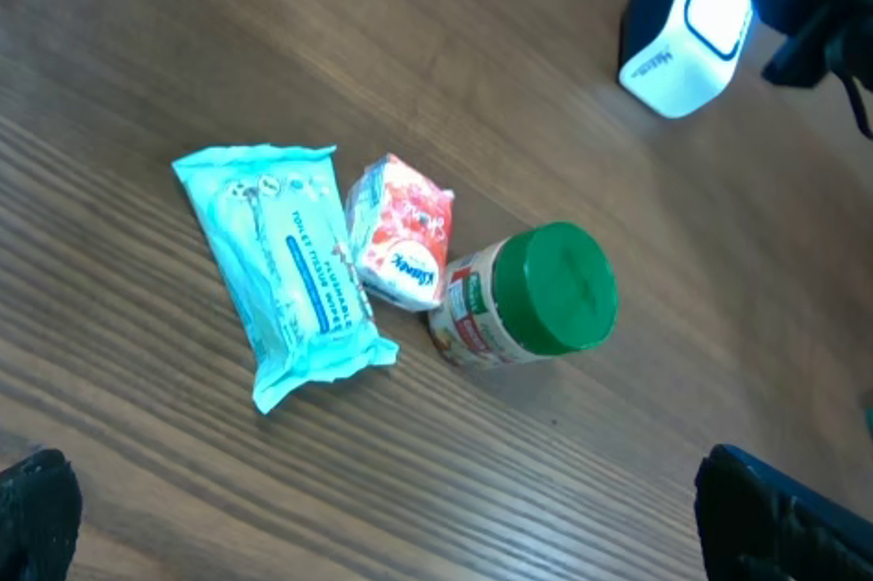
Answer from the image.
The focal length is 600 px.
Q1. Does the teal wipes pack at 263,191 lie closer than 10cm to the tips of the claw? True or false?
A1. False.

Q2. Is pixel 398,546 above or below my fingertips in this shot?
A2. Below.

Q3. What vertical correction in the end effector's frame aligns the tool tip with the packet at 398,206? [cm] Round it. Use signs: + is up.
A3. -4

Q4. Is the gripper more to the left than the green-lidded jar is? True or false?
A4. True.

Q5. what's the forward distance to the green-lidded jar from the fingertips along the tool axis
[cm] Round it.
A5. 18

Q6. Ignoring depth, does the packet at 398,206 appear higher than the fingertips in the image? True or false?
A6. True.

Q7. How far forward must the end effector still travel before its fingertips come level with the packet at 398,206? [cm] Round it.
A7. 23

